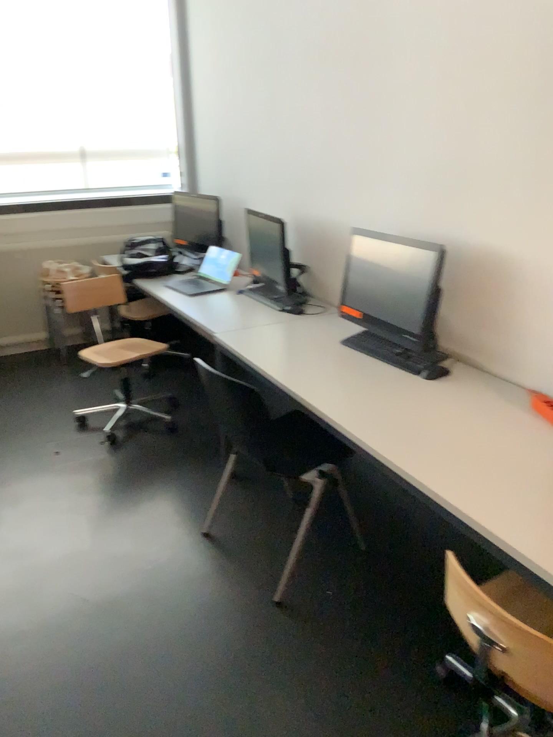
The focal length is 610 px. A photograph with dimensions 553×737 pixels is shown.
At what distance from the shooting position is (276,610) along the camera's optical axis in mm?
2146

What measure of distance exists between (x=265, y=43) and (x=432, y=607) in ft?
9.39

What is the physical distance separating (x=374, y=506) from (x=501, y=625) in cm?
140

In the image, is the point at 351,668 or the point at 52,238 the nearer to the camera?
the point at 351,668

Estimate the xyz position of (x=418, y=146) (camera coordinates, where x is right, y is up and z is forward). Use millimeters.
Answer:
(551, 827, 2377)

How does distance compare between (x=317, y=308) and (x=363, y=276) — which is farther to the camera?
(x=317, y=308)

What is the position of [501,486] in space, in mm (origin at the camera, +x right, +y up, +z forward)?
(567, -317, 1541)

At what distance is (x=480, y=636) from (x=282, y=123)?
2685 millimetres

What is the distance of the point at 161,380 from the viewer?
4180 mm

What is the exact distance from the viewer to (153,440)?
3.35 m

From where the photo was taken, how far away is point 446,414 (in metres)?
1.95

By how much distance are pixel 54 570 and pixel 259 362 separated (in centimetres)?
112

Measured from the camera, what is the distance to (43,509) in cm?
275

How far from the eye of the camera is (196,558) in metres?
2.41

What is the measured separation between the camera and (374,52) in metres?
2.51

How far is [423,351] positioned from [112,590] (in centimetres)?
145

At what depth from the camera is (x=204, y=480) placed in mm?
2967

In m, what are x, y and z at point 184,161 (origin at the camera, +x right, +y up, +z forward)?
(-0.69, 1.50, 4.62)

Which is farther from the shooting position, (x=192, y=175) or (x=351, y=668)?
(x=192, y=175)

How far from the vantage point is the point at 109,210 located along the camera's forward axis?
474cm

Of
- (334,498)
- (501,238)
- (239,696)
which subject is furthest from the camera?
(334,498)

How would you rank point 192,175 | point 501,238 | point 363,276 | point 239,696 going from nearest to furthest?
1. point 239,696
2. point 501,238
3. point 363,276
4. point 192,175

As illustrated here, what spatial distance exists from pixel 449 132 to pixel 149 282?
78.9 inches
